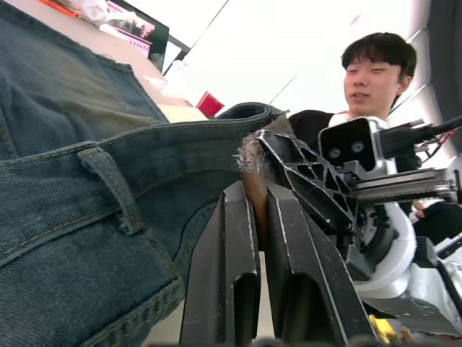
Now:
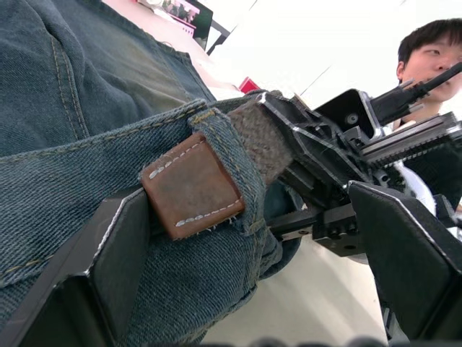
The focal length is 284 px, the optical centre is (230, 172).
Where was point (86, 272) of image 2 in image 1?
on the gripper
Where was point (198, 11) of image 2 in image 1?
[153, 27]
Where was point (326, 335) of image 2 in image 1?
out of view
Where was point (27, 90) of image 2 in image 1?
out of view
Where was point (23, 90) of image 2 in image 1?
out of view
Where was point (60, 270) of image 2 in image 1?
on the gripper
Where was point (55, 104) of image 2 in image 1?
out of view
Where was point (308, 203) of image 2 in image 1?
hidden
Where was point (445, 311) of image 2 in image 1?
on the gripper
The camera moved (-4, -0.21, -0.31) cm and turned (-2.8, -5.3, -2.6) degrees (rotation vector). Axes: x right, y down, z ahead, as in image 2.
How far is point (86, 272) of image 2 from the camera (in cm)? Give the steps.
Same point in image 1: it moves with the camera, so can't triangulate
Depth ≈ 5.6 cm
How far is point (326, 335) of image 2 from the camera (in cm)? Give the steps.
Same point in image 1: out of view, so can't triangulate
Depth ≈ 19.7 cm
